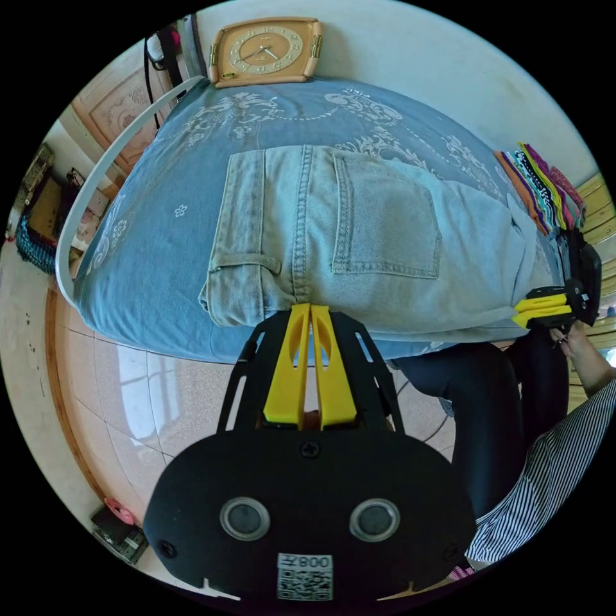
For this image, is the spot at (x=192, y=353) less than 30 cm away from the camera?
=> Yes
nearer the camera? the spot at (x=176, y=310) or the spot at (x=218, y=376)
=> spot at (x=176, y=310)
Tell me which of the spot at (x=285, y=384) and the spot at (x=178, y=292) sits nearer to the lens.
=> spot at (x=285, y=384)
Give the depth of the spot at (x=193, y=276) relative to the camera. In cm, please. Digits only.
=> 19.6
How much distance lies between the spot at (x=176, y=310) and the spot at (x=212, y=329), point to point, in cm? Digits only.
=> 5.8
